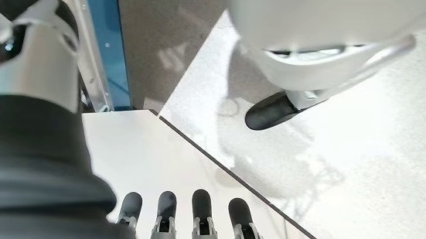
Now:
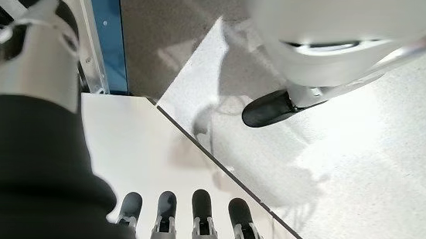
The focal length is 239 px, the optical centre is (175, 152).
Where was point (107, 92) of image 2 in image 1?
[111, 109]
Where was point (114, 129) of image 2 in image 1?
[123, 146]
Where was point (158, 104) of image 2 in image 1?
[160, 115]
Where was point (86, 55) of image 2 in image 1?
[89, 75]
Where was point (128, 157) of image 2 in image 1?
[139, 173]
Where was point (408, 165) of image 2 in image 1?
[415, 156]
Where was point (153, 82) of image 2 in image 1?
[154, 93]
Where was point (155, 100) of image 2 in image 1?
[157, 110]
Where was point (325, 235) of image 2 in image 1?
[338, 232]
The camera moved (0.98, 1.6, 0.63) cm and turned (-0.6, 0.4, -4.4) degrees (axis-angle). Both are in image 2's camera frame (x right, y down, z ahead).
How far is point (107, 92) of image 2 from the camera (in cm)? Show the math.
Match in image 1: (111, 109)
Lens distortion: small
Corrected for the turn = (111, 109) rotated by (0.6, -0.4, 4.4) degrees = (113, 101)
Shift in y = 101 − 92 = 9 px, too small to triangulate
Depth by eye ≈ 47.6 cm
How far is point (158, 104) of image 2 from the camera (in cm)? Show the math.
Match in image 1: (160, 115)
Lens distortion: small
Corrected for the turn = (160, 115) rotated by (0.6, -0.4, 4.4) degrees = (161, 111)
Shift in y = 111 − 104 = 7 px, too small to triangulate
Depth by eye ≈ 68.1 cm
